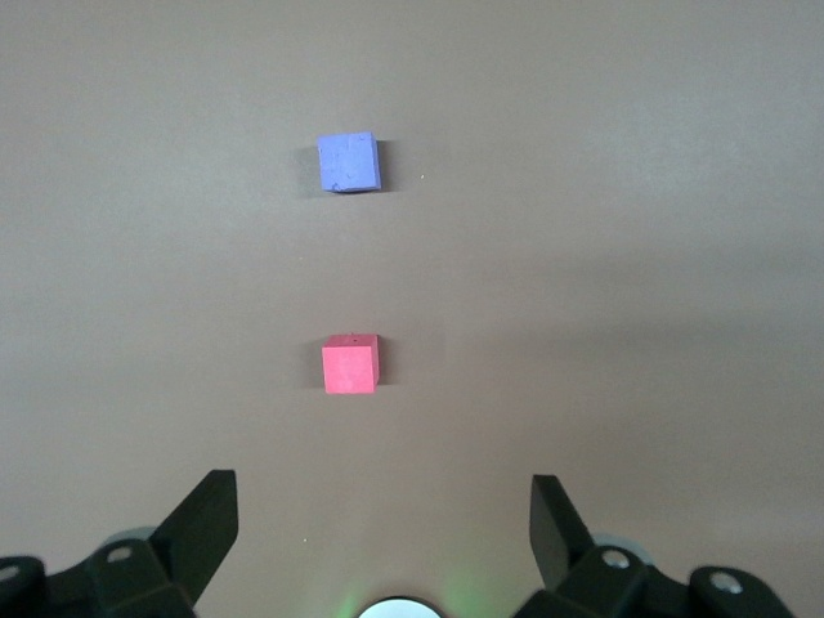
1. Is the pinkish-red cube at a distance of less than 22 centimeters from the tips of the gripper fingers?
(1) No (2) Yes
1
